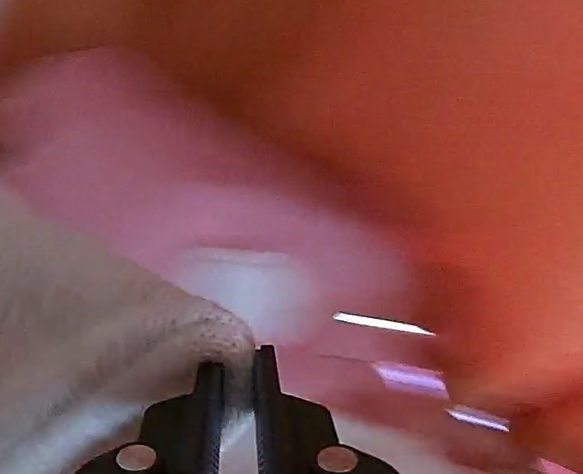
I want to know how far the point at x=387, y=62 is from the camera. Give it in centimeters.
About 23.2 centimeters

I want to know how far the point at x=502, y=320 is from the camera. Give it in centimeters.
About 27.9 centimeters

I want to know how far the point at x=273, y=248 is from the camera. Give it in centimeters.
About 25.5 centimeters

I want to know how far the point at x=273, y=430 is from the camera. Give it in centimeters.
About 8.5 centimeters

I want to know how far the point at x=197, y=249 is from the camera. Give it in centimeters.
About 23.9 centimeters

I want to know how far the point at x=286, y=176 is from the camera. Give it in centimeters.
About 26.4 centimeters

